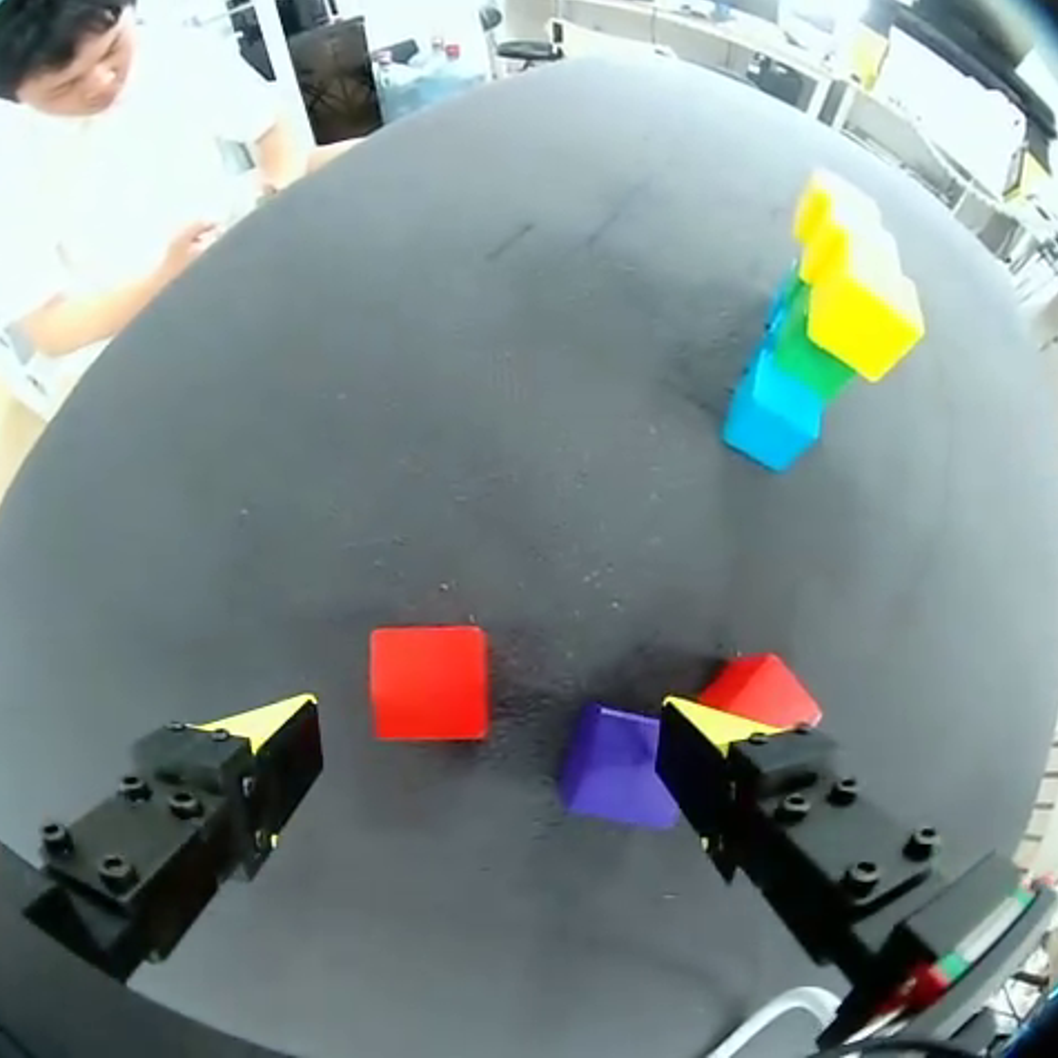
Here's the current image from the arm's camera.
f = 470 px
Of the table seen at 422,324 and the red cube seen at 430,680, the one in front from the camera's view is the red cube.
The purple cube seen at 615,765 has a depth from the camera of 4 in.
The actual distance between the red cube seen at 430,680 and the table is close to 6 in.
